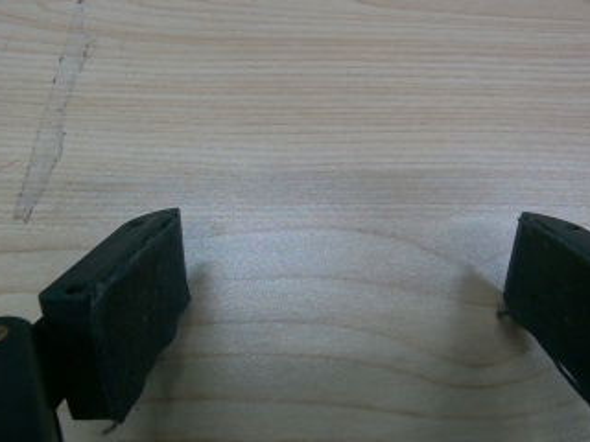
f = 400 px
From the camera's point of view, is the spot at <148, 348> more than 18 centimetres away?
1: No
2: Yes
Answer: 1
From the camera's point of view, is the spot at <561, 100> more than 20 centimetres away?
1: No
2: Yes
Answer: 1
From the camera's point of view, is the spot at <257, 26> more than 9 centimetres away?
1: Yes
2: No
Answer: 1
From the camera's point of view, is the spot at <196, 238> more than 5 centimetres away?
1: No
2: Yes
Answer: 2
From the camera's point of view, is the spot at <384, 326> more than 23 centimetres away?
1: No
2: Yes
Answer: 1
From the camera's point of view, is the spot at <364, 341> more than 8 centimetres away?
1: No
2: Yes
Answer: 2
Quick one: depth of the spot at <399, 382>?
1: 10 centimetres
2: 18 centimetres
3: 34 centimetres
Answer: 1
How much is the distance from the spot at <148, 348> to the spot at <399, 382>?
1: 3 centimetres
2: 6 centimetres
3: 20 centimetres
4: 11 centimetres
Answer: 2
